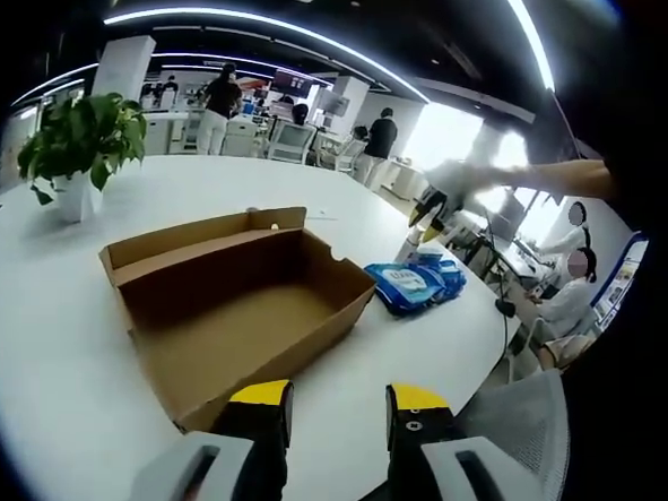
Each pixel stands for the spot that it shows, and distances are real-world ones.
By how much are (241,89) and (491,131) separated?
13.599 ft

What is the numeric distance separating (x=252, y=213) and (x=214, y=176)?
0.367 m

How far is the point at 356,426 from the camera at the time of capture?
21.9 centimetres

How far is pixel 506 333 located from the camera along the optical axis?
50.1 centimetres

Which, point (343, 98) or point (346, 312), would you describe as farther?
point (343, 98)

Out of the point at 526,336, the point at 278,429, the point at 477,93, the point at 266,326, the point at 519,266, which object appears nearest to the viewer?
the point at 278,429

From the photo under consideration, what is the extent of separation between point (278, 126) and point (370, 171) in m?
1.489

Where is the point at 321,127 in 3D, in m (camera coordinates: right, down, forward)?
(-0.193, -1.854, 3.231)

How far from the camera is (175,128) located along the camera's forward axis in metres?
2.385

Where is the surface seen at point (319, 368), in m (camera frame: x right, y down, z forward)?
(-0.019, 0.149, 0.277)

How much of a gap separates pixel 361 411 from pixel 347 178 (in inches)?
45.66

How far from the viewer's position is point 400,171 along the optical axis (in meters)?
4.296

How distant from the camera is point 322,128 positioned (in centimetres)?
319.2

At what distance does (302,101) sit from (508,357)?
12.603ft

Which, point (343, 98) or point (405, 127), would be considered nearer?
point (343, 98)

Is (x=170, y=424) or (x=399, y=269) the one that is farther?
(x=399, y=269)

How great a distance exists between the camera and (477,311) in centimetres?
53.8

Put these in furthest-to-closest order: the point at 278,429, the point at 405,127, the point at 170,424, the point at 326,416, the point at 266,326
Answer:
the point at 405,127 → the point at 266,326 → the point at 326,416 → the point at 170,424 → the point at 278,429

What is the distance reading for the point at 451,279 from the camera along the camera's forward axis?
1.705 feet

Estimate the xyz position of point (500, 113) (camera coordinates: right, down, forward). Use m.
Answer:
(2.991, -2.618, 3.037)

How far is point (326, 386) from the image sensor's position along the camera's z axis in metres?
0.258

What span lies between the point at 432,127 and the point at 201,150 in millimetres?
4346

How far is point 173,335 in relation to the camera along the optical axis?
233 millimetres
